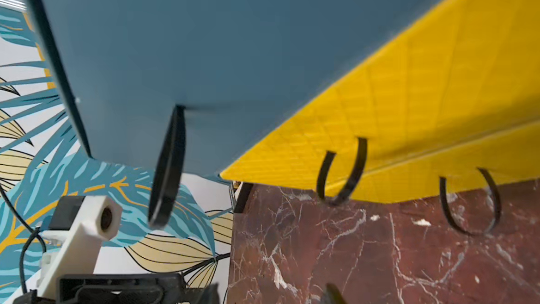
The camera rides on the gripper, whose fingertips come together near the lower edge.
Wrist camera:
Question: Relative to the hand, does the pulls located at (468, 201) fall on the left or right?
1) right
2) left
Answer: 1) right

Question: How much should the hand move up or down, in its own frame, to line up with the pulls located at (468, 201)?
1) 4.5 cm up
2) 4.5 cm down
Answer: 2) 4.5 cm down

